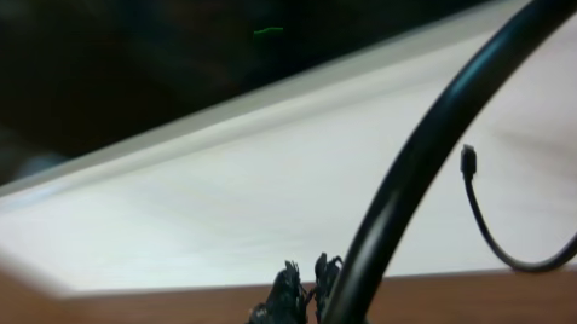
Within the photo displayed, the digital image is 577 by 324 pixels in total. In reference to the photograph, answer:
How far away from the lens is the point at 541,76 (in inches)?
12.78

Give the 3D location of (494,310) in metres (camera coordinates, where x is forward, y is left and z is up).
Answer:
(0.527, -0.281, -0.203)

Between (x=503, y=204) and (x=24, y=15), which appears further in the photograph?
(x=24, y=15)

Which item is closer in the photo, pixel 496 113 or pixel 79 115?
pixel 496 113

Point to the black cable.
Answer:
[436, 136]

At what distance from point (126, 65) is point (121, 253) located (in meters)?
0.989

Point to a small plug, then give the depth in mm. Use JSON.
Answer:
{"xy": [468, 161], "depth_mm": 412}

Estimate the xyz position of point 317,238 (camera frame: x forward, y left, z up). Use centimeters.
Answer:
(58.1, -4.3, -11.3)

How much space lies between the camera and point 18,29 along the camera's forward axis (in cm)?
123.2

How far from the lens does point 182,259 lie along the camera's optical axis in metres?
0.726

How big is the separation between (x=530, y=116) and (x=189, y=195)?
431 mm

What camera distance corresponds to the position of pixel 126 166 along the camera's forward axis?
55.0cm

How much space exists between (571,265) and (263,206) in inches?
16.73

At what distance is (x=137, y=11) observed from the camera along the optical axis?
60.14 inches

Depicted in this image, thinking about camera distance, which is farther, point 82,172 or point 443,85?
point 82,172

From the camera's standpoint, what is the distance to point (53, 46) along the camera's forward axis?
1.300m

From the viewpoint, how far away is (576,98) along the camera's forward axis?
33.3 cm

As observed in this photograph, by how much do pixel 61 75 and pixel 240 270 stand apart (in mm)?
1007

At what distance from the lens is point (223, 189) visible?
21.04 inches
